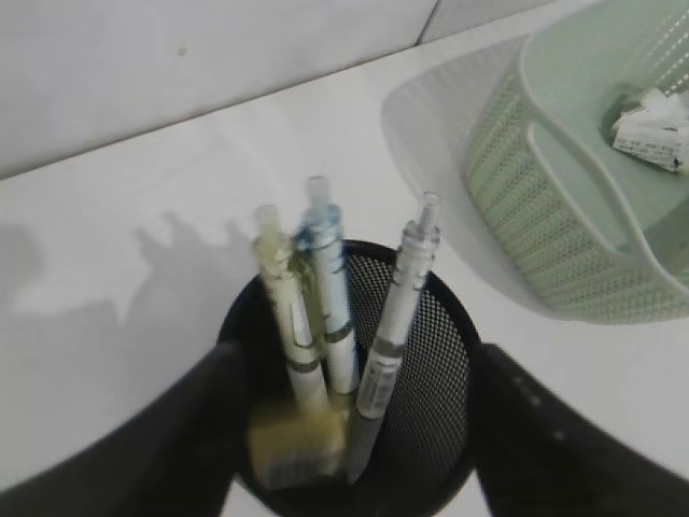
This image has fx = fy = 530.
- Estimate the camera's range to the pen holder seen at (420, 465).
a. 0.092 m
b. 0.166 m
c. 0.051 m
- b
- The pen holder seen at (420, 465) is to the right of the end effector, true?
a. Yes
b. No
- a
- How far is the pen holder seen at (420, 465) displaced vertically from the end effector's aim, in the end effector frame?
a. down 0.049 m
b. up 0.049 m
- a
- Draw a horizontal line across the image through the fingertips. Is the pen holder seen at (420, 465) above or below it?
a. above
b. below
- b
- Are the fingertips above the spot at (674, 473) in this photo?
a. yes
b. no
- a
